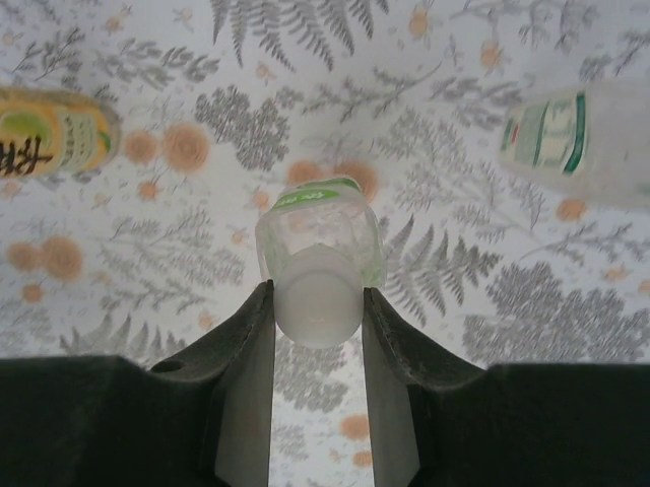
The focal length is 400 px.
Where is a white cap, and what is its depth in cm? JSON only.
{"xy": [319, 286], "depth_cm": 13.5}
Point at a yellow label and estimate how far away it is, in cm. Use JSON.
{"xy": [53, 132], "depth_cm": 27.1}
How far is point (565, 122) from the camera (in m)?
0.210
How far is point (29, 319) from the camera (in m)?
0.410
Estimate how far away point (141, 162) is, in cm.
35.0
